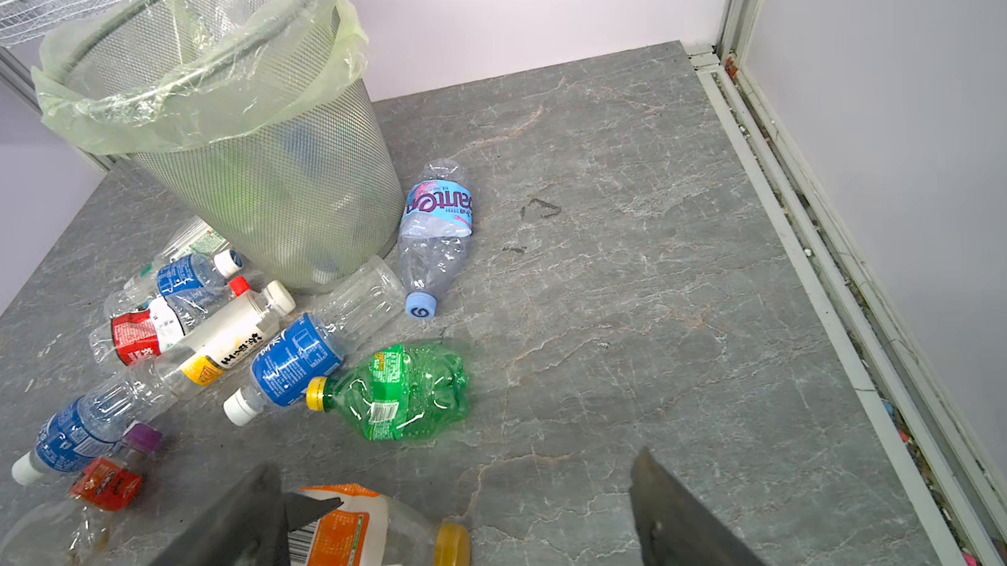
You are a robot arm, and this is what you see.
The true length of the green bottle, not its pixel size, is 154 mm.
Comparing how far the green bottle and the round pale-green bagged bin are from the camera, the nearer is the round pale-green bagged bin.
The estimated distance from the green bottle located at (402, 394) to the round pale-green bagged bin located at (209, 82) is 285 mm.
